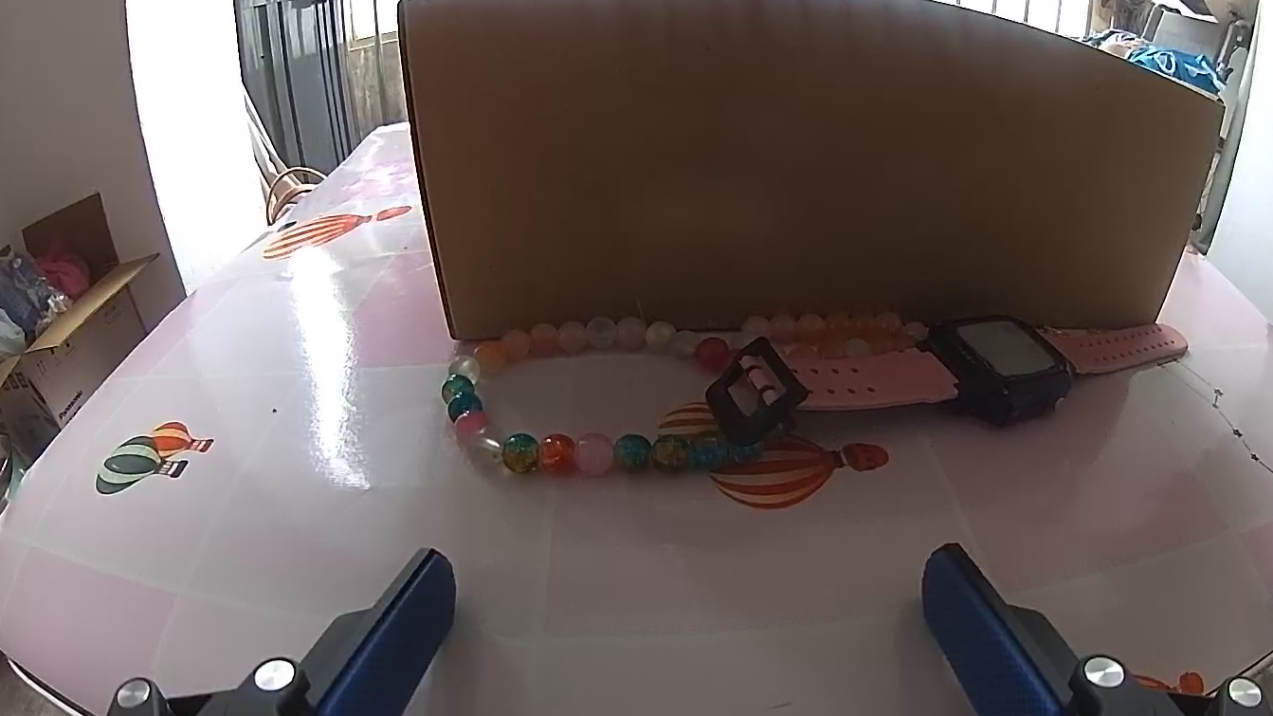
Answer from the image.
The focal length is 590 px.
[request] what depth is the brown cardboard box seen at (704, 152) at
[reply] Looks like 176 mm.
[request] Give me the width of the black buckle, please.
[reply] It measures about 27 mm.
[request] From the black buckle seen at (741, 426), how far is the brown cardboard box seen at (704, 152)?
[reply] Around 88 mm, point to point.
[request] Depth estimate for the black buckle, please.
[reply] Around 169 mm.
